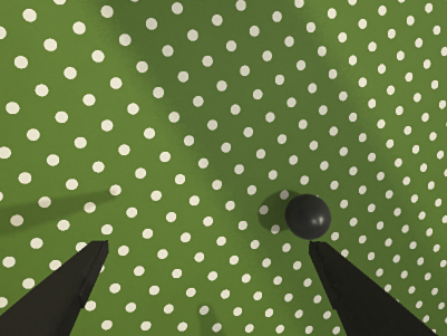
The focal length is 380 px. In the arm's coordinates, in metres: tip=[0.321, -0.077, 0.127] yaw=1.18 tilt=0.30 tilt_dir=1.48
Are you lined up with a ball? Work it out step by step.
Ball: pixel (308, 217)
Going straight down, the gripper lands at: (169, 179)
Offset right in the picture ≈ 0.076 m
Offset up in the picture ≈ -0.022 m
Picture right, in the arm's axes = (cos(yaw), sin(yaw)) = (cos(1.18), sin(1.18)) = (0.381, 0.925)
Picture up, in the arm's axes = (-sin(yaw), cos(yaw)) = (-0.925, 0.381)
Move = offset right × picture right + offset up × picture up = 0.076 × (0.381, 0.925) + (-0.022) × (-0.925, 0.381) = (0.049, 0.062) m
New position = tip + move = (0.321, -0.077) + (0.049, 0.062) = (0.370, -0.015) m
Length of the move = √(0.049² + 0.062²) = 0.079 m
Lined up (within 0.02 m)? 0.079 ≥ 0.02, so no
